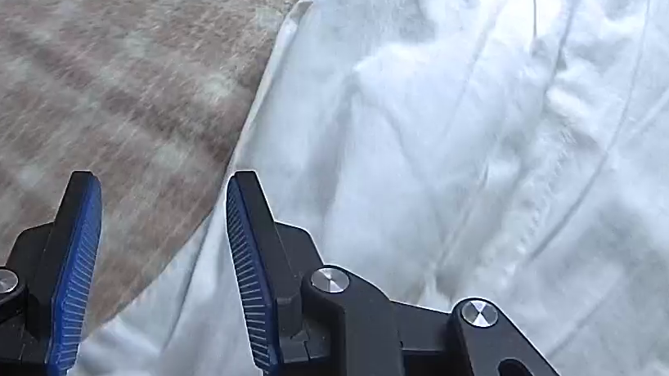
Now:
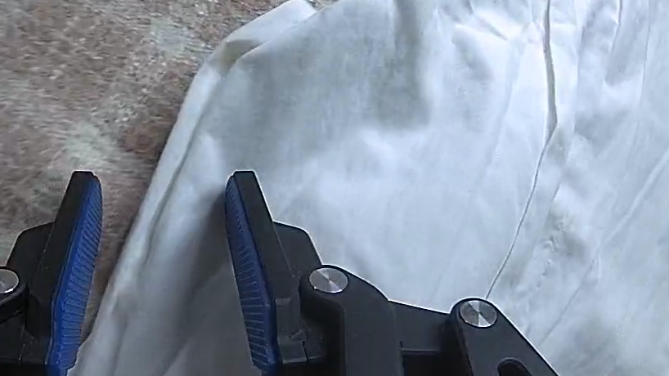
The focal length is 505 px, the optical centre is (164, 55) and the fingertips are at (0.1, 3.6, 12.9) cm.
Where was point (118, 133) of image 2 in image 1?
[238, 76]
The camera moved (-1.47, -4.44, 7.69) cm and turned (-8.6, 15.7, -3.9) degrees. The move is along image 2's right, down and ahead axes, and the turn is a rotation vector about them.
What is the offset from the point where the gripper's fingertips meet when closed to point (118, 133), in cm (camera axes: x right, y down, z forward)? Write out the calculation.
Same point in image 1: (238, 76)
Lens distortion: small
With the camera's turn undone = (238, 76) rotated by (8.6, -15.7, 3.9) degrees = (100, 0)
Parallax in y = 0 - 133 = -133 px
Pixels from centre = 0 - 55 = -55 px
Depth = (focal length × move down - pixels from centre × move ahead) / parallax = (505 × (-4.44) - (-55) × 7.69) / (-133) = (-2242.2 - (-422.95)) / (-133) = -1819.25 / (-133) = 13.7 cm
Right of the camera = (x - centre x) × depth / focal length = (118 - 164) × 13.7 / 505 = -1.2 cm
Down from the camera = (y - centre y) × depth / focal length = (133 - 55) × 13.7 / 505 = 2.1 cm
From the fingertips = (right, down, depth) - fingertips = (-1.2, 2.1, 13.7) - (0.1, 3.6, 12.9) = (-1.3, -1.5, 0.8) cm
If I closed now, would that point be between the fingertips? maybe
